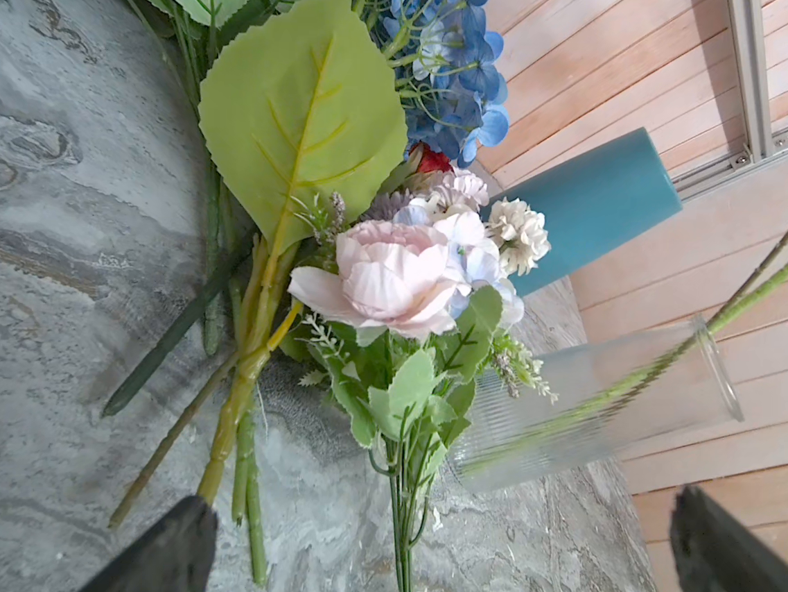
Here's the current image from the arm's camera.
**Would the gripper fingertips overshoot the blue vase given a forward move of 0.5m? Answer yes or no.**
yes

**which side of the image does the blue vase need to move toward to line up with the gripper?**
left

